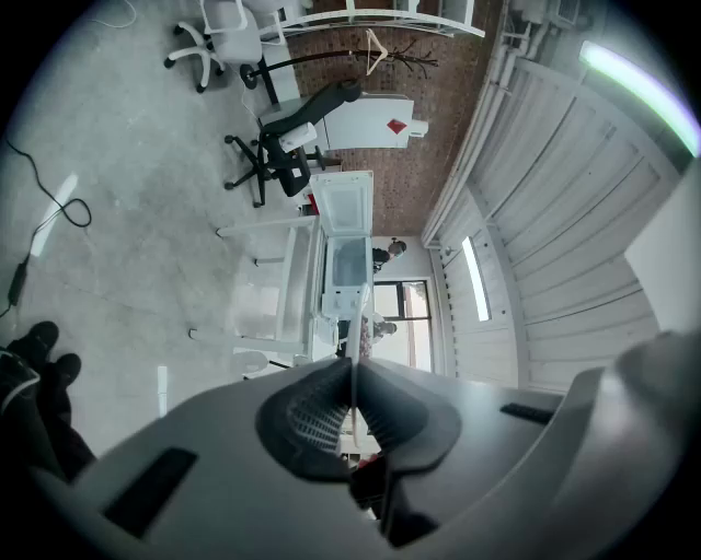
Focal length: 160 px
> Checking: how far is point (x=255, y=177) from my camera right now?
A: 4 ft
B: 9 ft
A
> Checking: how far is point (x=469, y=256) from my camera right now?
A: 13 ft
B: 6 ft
B
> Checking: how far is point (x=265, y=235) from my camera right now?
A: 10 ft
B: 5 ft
B
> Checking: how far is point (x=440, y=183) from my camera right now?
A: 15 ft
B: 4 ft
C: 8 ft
C
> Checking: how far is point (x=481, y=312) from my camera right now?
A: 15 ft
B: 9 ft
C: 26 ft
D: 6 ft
D
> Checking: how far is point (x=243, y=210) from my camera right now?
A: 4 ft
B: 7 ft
A
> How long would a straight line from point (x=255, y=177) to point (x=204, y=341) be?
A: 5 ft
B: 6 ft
A
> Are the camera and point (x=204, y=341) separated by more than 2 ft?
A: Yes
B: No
A
